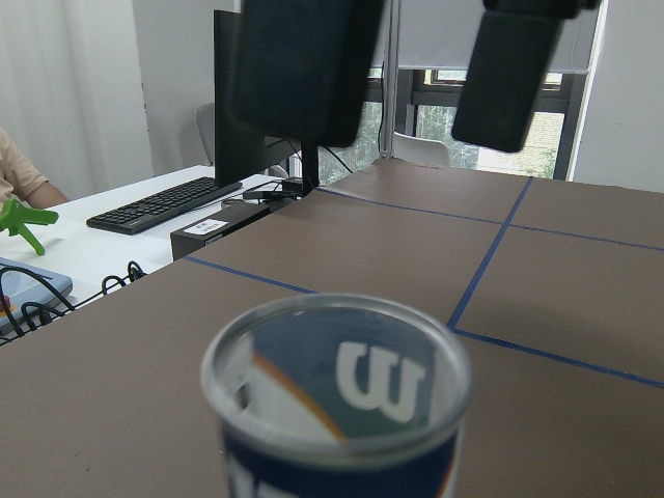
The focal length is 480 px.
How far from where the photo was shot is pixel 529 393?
0.448m

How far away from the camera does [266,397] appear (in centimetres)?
15.7

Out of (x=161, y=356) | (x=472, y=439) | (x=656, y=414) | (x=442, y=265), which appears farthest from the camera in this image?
(x=442, y=265)

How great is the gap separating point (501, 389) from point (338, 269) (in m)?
0.297

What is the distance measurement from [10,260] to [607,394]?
0.946 meters

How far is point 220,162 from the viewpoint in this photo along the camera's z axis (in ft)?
3.027

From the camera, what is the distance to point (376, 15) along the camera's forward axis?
0.332 ft

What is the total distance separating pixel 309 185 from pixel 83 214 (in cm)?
56.5

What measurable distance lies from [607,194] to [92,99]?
2100 mm

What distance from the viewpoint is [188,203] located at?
122.4 cm

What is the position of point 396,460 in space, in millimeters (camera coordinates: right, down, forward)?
(17, 56, 128)

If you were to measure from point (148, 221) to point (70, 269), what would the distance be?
0.238m

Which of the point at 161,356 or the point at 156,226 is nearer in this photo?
the point at 161,356

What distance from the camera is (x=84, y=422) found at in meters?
0.405

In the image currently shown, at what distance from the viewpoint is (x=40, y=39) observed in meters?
2.136

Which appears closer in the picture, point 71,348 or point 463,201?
point 71,348

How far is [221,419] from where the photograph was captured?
0.130m

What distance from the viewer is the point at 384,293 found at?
2.049 feet

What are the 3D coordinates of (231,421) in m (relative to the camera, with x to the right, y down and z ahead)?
(-0.026, 0.045, 0.127)

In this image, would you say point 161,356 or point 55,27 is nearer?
point 161,356

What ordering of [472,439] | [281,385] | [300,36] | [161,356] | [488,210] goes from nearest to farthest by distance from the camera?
[300,36]
[281,385]
[472,439]
[161,356]
[488,210]

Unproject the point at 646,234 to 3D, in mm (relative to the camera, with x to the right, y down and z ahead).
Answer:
(547, -28, 835)

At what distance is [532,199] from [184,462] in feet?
2.896
